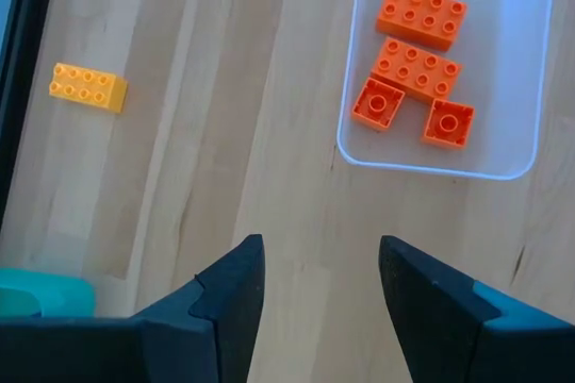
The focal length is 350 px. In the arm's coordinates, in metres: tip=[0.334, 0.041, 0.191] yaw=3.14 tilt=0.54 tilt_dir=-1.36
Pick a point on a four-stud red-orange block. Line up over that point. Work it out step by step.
Four-stud red-orange block: at (376, 106)
Spot straight below the gripper: (331, 257)
Offset right in the image ≈ 0.041 m
Offset up in the image ≈ 0.121 m
Image right, in the arm's axes = (cos(yaw), sin(yaw)) = (cos(3.14), sin(3.14)) = (-1.000, 0.002)
Image up, in the arm's axes = (-sin(yaw), cos(yaw)) = (-0.002, -1.000)
Move = offset right · image right + offset up · image up = 0.041 · (-1.000, 0.002) + 0.121 · (-0.002, -1.000) = (-0.041, -0.121) m
New position = tip + move = (0.334, 0.041) + (-0.041, -0.121) = (0.293, -0.080) m
Length of the move = √((-0.041)² + (-0.121)²) = 0.128 m
Already lined up (within 0.02 m)? 0.128 ≥ 0.02, so no
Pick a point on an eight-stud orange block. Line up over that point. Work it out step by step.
Eight-stud orange block: at (89, 86)
Spot straight below the gripper: (331, 257)
Offset right in the image ≈ -0.217 m
Offset up in the image ≈ 0.157 m
Image right, in the arm's axes = (cos(yaw), sin(yaw)) = (cos(3.14), sin(3.14)) = (-1.000, 0.002)
Image up, in the arm's axes = (-sin(yaw), cos(yaw)) = (-0.002, -1.000)
Move = offset right · image right + offset up · image up = -0.217 · (-1.000, 0.002) + 0.157 · (-0.002, -1.000) = (0.217, -0.157) m
New position = tip + move = (0.334, 0.041) + (0.217, -0.157) = (0.551, -0.116) m
Length of the move = √(0.217² + (-0.157)²) = 0.268 m
Already lined up (within 0.02 m)? 0.268 ≥ 0.02, so no
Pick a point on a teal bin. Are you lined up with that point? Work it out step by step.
Teal bin: at (39, 299)
Spot straight below the gripper: (331, 257)
Offset right in the image ≈ -0.222 m
Offset up in the image ≈ -0.031 m
Image right, in the arm's axes = (cos(yaw), sin(yaw)) = (cos(3.14), sin(3.14)) = (-1.000, 0.002)
Image up, in the arm's axes = (-sin(yaw), cos(yaw)) = (-0.002, -1.000)
Move = offset right · image right + offset up · image up = -0.222 · (-1.000, 0.002) + (-0.031) · (-0.002, -1.000) = (0.222, 0.031) m
New position = tip + move = (0.334, 0.041) + (0.222, 0.031) = (0.556, 0.072) m
Length of the move = √(0.222² + 0.031²) = 0.224 m
Lined up (within 0.02 m)? 0.224 ≥ 0.02, so no
